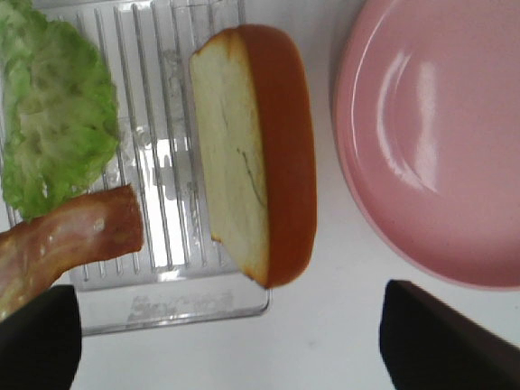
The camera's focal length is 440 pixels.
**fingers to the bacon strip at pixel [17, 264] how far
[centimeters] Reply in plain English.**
The distance from the fingertips to the bacon strip at pixel [17, 264] is 15.3 cm.

